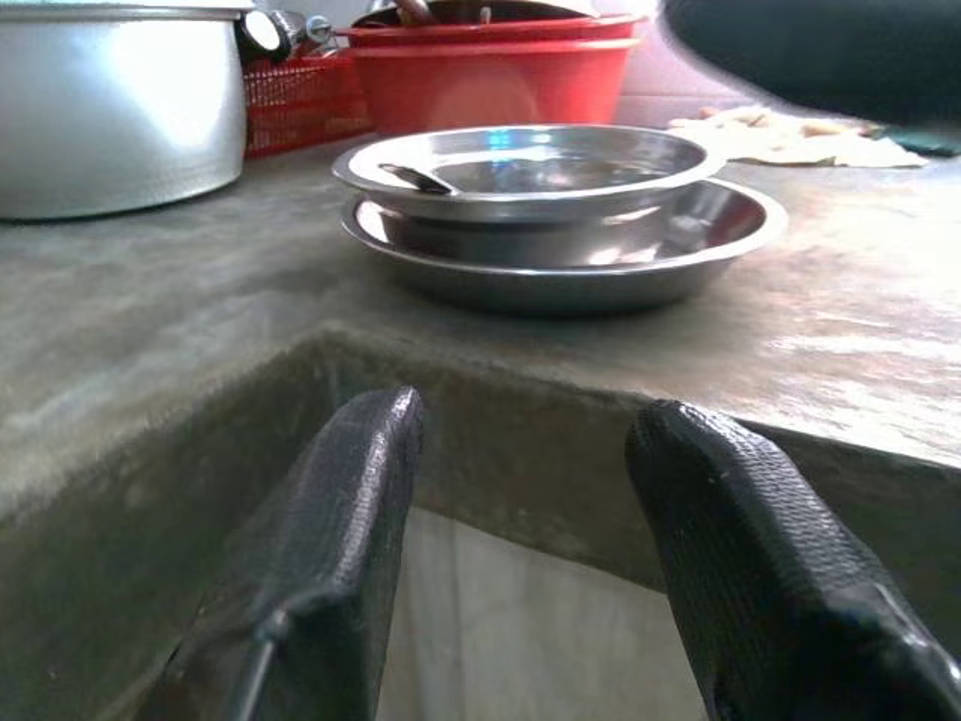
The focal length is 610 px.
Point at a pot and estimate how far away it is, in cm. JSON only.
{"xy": [125, 116], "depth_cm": 35.4}
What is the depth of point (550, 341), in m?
0.213
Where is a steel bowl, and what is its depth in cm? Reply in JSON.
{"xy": [515, 173], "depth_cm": 31.0}
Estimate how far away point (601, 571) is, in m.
0.228
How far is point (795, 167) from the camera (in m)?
0.481
